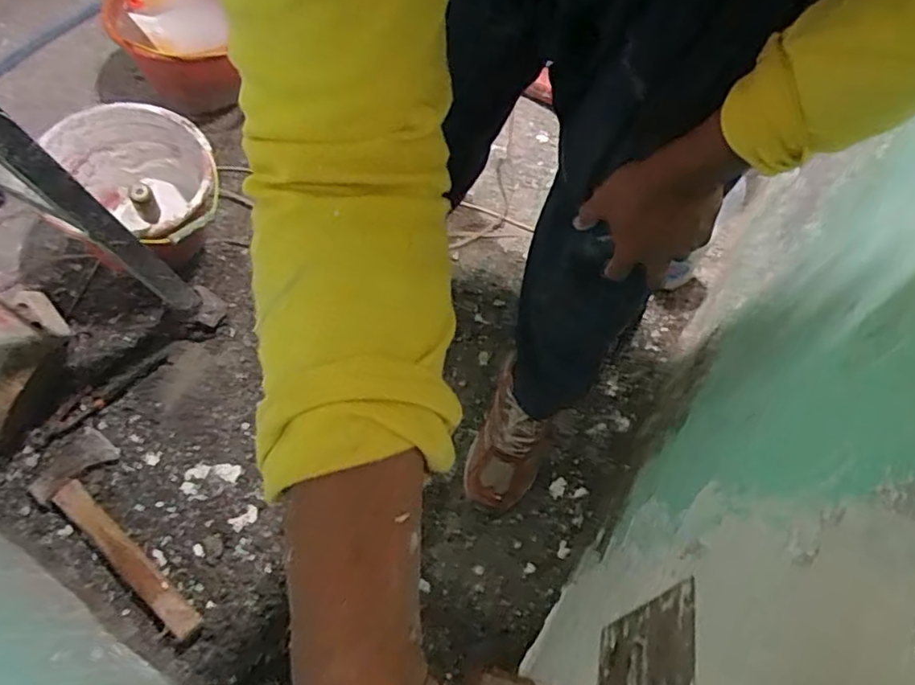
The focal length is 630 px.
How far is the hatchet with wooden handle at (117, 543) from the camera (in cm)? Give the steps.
Opposite edges: (45, 463), (202, 624)
Actual size ≈ 32.5 cm
Size in the image = √((202 - 45)² + (624 - 463)²) = 225 px
Depth = focal length × actual size / size in the image = 630 × 32.5 / 225 = 91.0 cm
